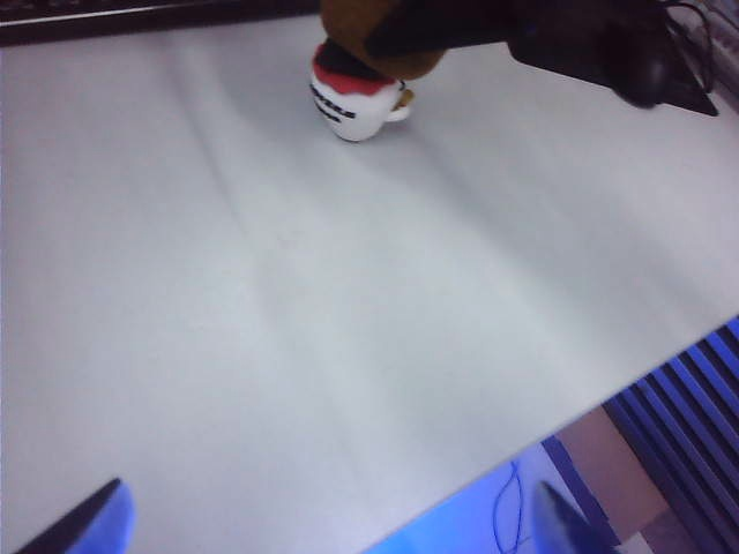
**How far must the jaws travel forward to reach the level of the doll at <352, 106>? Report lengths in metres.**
About 0.245 m along the axis.

